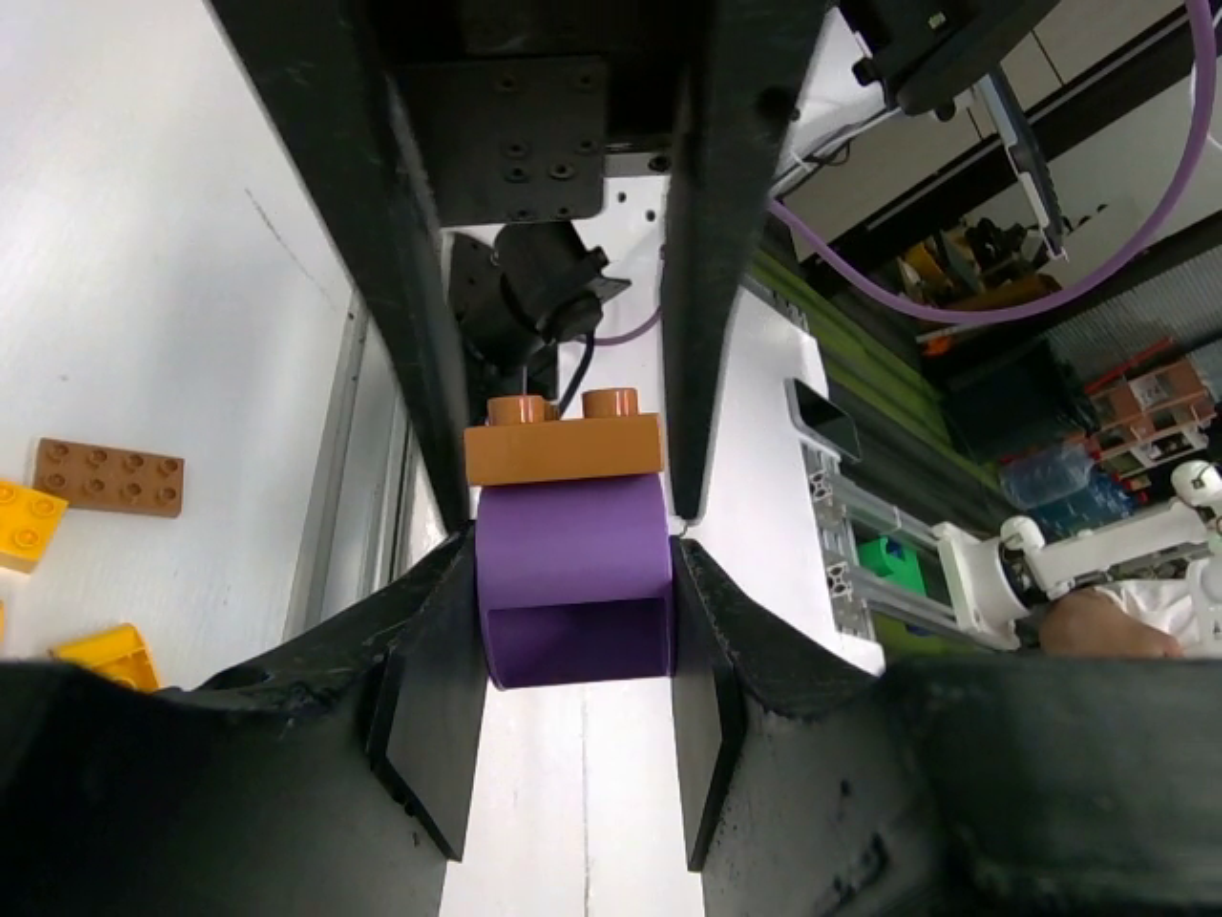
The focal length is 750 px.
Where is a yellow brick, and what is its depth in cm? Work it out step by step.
Pixel: (31, 514)
Edges: (11, 567), (34, 492)
Size in the image = √((34 - 11)² + (567 - 492)²) = 78 px
True size ≈ 3.4 cm
Depth = focal length × true size / size in the image = 750 × 3.4 / 78 = 32.7 cm
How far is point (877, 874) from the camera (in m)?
0.042
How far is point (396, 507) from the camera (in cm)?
49.5
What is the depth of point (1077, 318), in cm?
407.6
